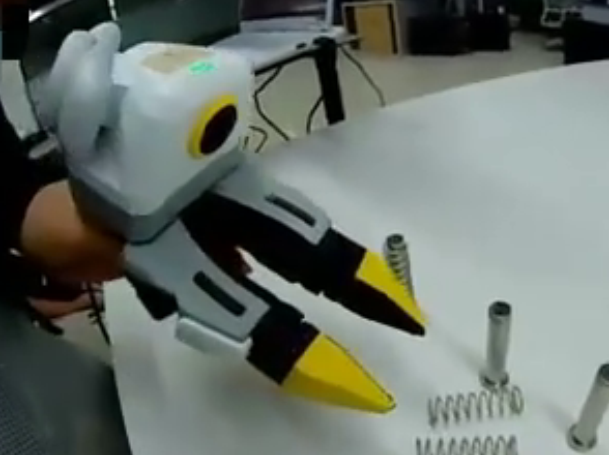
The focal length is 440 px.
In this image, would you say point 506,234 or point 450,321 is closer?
point 450,321

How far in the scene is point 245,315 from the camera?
0.577 ft

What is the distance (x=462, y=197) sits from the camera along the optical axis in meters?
0.404

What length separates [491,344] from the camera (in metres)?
0.205

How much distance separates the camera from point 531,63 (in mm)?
3832

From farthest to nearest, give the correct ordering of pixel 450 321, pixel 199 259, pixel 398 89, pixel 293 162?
pixel 398 89 → pixel 293 162 → pixel 450 321 → pixel 199 259

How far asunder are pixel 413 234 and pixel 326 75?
0.484 meters

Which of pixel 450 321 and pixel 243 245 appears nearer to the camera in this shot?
pixel 243 245

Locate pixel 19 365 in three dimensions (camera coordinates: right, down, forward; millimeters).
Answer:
(-203, 79, 248)

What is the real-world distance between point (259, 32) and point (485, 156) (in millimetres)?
456

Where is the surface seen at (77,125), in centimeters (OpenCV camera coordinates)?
(-8.1, -4.0, 13.9)

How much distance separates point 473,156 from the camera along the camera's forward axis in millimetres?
480

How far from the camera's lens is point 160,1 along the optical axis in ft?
15.722

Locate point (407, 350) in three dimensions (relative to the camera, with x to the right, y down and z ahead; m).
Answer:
(0.064, 0.077, 0.262)

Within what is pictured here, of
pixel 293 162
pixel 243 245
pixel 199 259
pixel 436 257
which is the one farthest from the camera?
pixel 293 162

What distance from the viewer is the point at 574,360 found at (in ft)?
0.713

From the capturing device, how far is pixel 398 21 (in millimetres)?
4434

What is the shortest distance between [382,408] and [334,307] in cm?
14.2

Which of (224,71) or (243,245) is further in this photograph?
(243,245)

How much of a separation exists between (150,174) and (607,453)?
0.248m

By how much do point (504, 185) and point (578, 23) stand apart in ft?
14.443

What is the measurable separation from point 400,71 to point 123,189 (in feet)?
14.267

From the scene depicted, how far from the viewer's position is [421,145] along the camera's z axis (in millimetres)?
530
